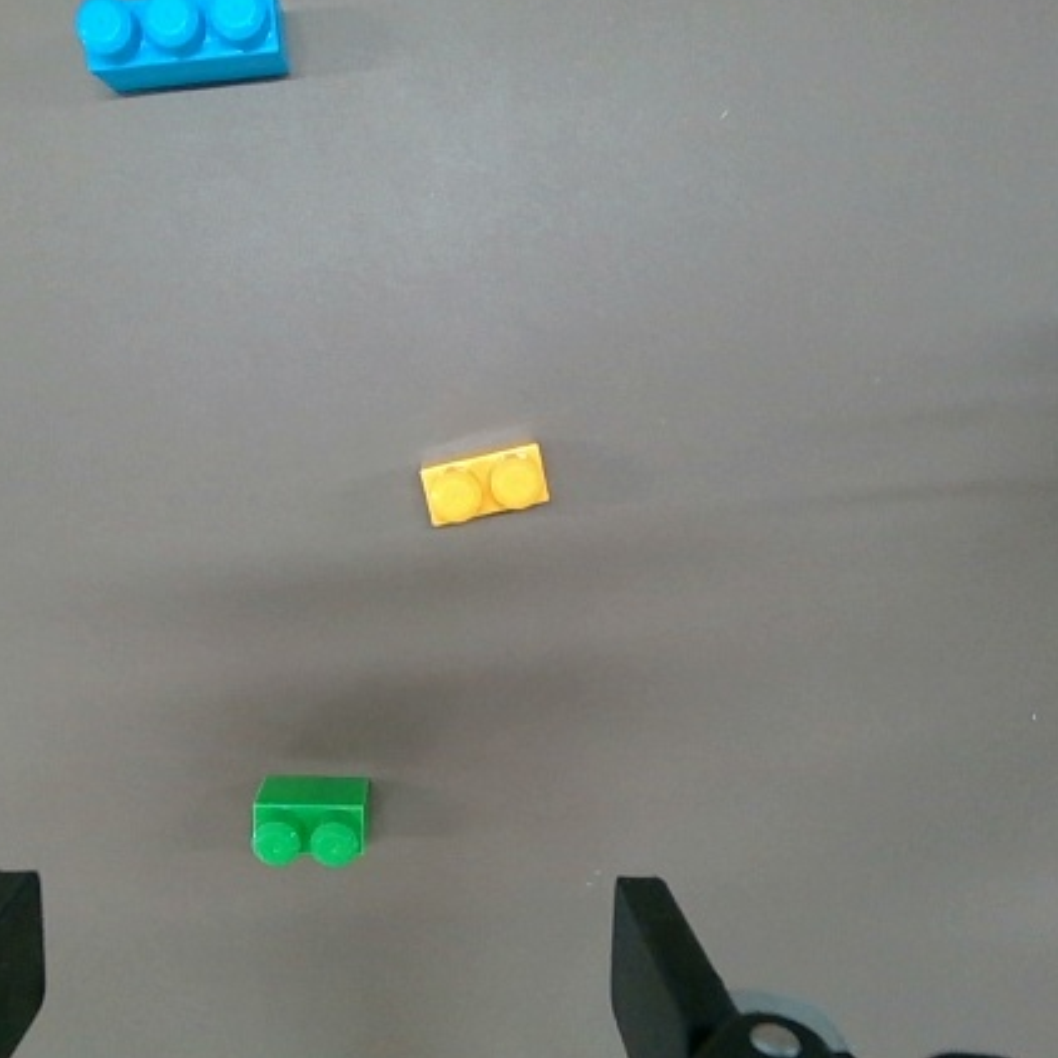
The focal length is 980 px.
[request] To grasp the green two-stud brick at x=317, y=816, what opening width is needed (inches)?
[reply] 1.7 in
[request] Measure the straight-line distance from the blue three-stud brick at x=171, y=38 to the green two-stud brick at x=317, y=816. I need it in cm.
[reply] 40.2 cm
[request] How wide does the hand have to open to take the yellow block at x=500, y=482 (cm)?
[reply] 3.1 cm
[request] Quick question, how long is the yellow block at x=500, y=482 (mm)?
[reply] 59 mm
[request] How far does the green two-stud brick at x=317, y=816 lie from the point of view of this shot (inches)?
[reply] 21.1 in
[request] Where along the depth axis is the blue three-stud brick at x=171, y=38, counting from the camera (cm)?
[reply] 45.4 cm
